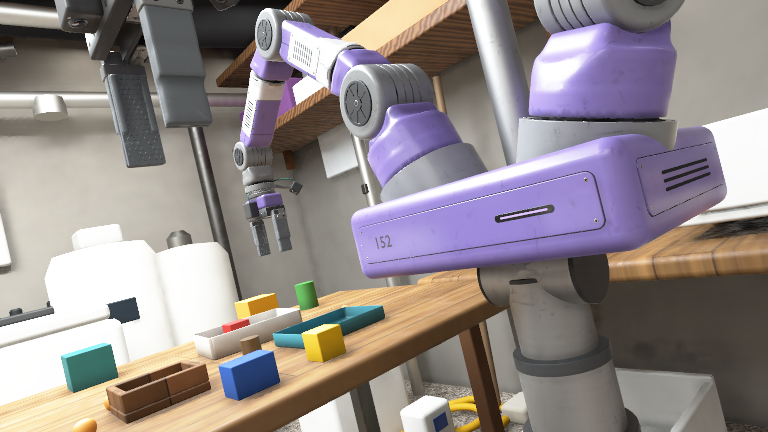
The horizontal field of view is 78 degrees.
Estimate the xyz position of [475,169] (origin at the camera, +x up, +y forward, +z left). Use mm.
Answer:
(62, 629, -122)

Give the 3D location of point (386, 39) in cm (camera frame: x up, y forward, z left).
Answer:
(78.7, 209.9, -1.1)

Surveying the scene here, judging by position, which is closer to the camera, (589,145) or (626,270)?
(589,145)

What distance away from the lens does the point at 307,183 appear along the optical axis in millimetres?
3504

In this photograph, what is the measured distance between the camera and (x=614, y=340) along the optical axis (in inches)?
78.44

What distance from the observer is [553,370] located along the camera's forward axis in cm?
56.3

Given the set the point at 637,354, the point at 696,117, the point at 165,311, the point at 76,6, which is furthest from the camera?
the point at 165,311

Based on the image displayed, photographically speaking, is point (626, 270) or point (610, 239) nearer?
point (610, 239)

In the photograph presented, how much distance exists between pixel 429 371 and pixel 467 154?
2459mm

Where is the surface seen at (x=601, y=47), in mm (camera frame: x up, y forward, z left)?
(155, 433, -200)

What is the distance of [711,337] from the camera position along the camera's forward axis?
5.661 ft

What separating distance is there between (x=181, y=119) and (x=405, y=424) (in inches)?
78.54

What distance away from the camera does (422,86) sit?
2.321ft

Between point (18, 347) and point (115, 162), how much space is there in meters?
1.56

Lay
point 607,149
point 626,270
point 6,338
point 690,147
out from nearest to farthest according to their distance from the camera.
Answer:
1. point 607,149
2. point 690,147
3. point 626,270
4. point 6,338

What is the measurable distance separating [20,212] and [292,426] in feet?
6.16

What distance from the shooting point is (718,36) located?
1.57 meters

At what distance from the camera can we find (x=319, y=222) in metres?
3.47

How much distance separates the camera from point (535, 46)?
203.7 cm

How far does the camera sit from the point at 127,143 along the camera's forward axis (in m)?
0.37

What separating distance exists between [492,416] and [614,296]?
77.0 cm

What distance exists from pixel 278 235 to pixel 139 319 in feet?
4.55

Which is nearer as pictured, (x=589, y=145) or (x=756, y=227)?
(x=589, y=145)
